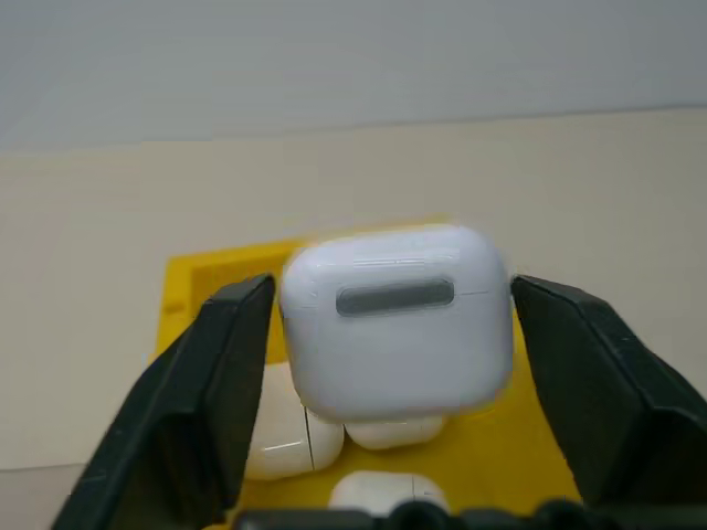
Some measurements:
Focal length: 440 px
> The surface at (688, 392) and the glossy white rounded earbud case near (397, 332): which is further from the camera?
The glossy white rounded earbud case near (397, 332).
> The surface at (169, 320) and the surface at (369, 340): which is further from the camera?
The surface at (169, 320).
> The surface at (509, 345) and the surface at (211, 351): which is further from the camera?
The surface at (509, 345).
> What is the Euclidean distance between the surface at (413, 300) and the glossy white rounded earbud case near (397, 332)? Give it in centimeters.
Approximately 0.8 cm.
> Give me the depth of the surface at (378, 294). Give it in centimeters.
Approximately 8.8 cm.
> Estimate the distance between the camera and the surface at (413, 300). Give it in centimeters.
Approximately 8.9 cm.
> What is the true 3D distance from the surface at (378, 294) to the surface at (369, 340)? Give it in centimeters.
Approximately 1.0 cm.
